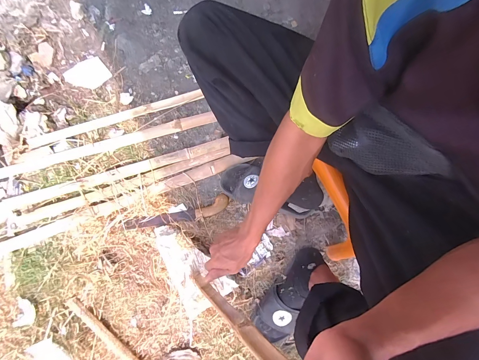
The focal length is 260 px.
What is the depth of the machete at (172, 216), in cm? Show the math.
Edge pixels: (124, 228), (229, 198)
True size ≈ 28.8 cm
Size in the image = √((229 - 124)² + (228 - 198)²) = 109 px
Depth = focal length · true size / size in the image = 260 · 28.8 / 109 = 68.7 cm
